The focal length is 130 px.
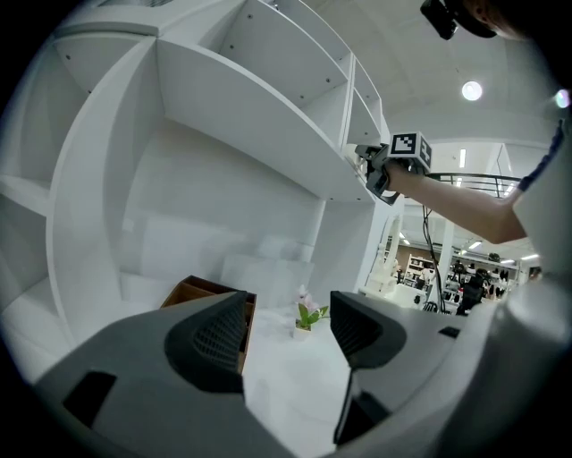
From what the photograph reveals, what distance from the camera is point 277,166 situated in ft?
1.395

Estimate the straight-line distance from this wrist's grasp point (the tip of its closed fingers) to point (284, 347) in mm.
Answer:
325

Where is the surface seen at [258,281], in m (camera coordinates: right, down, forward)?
(-0.102, 0.187, 0.453)

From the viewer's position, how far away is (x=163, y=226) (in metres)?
0.291

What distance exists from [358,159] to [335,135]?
0.118 m

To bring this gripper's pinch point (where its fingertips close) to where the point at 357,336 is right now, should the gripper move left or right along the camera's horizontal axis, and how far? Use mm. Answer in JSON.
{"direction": "right", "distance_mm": 30}

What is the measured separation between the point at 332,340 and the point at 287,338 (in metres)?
0.154

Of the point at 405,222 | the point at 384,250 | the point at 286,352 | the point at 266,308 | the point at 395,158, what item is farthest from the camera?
the point at 405,222

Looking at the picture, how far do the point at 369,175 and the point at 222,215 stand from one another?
421 mm

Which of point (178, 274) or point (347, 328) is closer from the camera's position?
point (347, 328)

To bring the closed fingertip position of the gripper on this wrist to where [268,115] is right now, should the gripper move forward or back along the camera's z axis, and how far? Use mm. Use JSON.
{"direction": "forward", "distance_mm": 96}

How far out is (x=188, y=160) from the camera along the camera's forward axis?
0.300 m

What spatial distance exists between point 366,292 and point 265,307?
98.9 cm

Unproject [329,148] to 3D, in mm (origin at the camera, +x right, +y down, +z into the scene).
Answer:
(91, -173, 261)

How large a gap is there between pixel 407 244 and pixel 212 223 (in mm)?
6251

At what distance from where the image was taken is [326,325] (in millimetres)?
441

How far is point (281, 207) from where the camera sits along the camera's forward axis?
51.1 centimetres

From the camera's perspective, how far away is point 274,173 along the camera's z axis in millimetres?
469

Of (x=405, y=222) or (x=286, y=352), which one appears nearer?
(x=286, y=352)

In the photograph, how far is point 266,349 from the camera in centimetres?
27.3

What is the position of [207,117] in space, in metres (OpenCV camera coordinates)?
(-0.178, -0.249, 0.225)

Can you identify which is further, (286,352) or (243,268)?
(243,268)

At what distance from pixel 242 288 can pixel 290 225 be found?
11.70 inches

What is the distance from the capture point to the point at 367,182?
0.953 ft

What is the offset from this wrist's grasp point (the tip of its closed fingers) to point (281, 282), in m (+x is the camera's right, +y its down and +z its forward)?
(-0.030, 0.158, 0.398)

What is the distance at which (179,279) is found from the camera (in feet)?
1.078

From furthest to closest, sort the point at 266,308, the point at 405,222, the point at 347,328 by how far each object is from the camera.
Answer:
the point at 405,222
the point at 266,308
the point at 347,328
